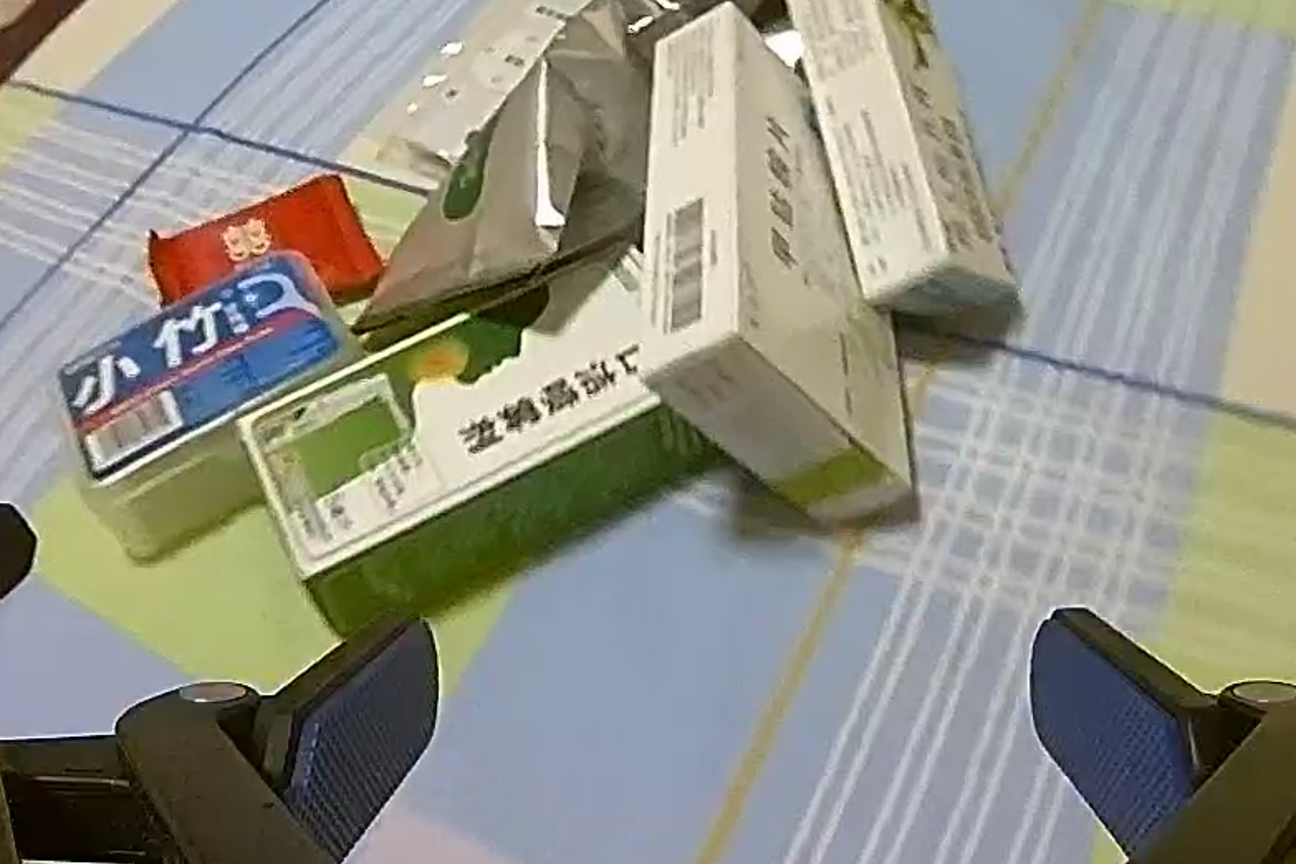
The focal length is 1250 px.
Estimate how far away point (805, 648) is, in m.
0.274
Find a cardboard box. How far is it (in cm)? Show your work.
Position in the image: (499, 431)
Edges: (426, 329), (535, 556)
Size in the image = √((535 − 426)² + (556 − 329)²) = 252 px
Real size ≈ 6.3 cm
Distance from the camera = focal length × real size ÷ size in the image = 1250 × 6.3 ÷ 252 = 31.2 cm
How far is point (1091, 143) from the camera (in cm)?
37.6
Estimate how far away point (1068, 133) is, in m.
0.379
